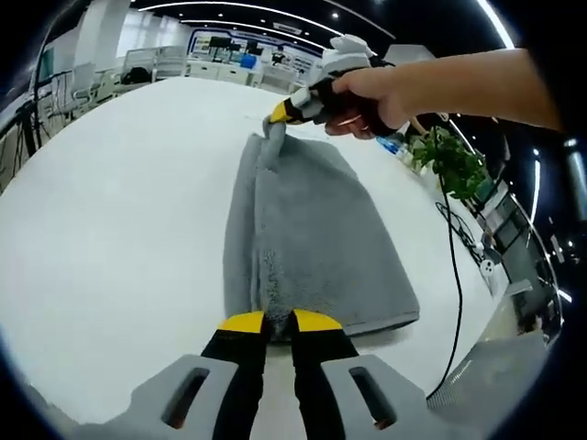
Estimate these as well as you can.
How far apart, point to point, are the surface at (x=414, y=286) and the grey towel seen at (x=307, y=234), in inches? Somewhere around 7.0 inches.
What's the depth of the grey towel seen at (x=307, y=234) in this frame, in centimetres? 16.9 centimetres from the camera.
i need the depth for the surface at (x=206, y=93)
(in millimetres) Roughly 496 millimetres.
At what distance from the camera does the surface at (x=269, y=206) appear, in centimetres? The depth is 18.0 centimetres.
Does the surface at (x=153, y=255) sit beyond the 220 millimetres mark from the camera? no
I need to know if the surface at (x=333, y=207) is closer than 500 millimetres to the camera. yes
